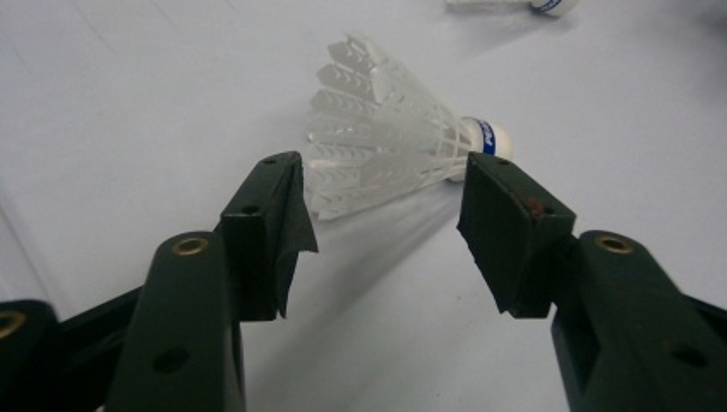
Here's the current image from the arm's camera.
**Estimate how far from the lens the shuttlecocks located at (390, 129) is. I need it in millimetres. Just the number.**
105

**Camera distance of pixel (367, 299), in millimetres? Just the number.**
133

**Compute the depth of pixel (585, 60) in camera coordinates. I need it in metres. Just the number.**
0.219

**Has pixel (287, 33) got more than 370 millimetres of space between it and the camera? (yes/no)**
No.

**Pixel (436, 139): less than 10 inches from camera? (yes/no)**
Yes.

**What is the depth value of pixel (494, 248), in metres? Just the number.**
0.091

